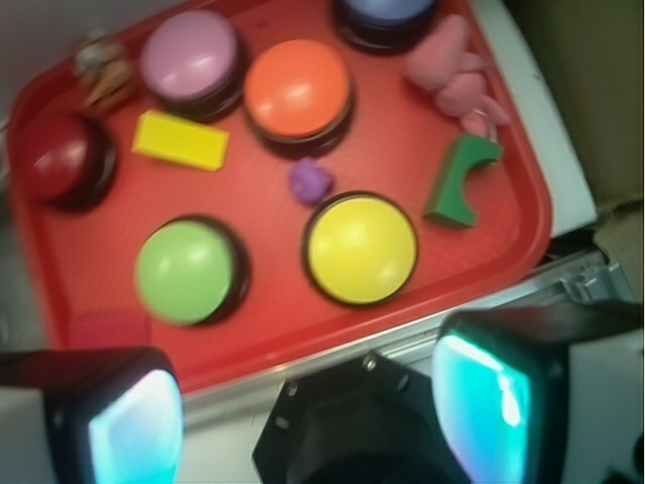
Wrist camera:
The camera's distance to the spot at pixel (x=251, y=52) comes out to 27 centimetres.
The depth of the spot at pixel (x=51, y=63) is 27 centimetres.
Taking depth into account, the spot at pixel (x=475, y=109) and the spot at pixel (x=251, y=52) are 18 centimetres apart.
